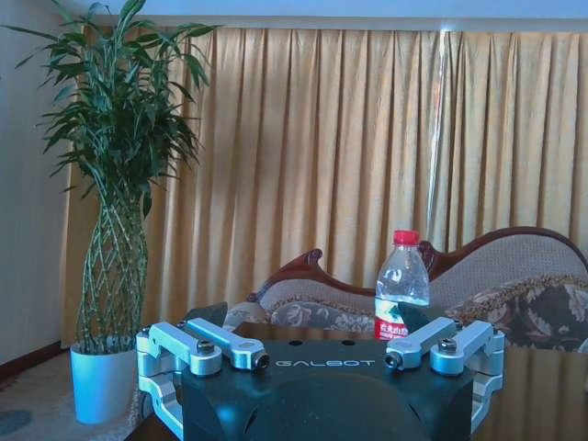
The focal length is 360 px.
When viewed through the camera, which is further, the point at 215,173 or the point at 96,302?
the point at 215,173

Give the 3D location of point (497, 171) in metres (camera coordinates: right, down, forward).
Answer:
(1.336, -0.359, 2.378)

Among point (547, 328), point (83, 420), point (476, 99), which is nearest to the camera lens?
point (547, 328)

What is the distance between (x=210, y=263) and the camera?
2.51 meters

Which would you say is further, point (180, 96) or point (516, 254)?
point (180, 96)

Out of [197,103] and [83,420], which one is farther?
[197,103]

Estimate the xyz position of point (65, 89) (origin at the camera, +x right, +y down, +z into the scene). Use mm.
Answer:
(-1037, -614, 1617)

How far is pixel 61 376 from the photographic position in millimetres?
2207

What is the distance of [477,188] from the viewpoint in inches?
93.85

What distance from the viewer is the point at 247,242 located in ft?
8.25

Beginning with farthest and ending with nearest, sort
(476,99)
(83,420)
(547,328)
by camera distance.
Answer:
1. (476,99)
2. (83,420)
3. (547,328)

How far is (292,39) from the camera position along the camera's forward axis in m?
2.48

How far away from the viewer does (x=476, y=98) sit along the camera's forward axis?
7.823 ft

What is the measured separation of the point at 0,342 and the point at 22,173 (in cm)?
101.4

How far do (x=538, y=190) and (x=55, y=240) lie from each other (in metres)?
3.27

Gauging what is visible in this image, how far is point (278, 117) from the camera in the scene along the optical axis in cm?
248.2

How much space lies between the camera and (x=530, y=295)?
5.057 feet

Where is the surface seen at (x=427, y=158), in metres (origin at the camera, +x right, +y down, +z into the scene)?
(0.868, -0.441, 2.372)

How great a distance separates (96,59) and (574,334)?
2.47 metres

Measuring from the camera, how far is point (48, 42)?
2278mm

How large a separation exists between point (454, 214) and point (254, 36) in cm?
182.4

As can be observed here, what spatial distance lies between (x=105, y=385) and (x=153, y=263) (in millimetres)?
922

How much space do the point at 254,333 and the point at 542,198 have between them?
240.8cm
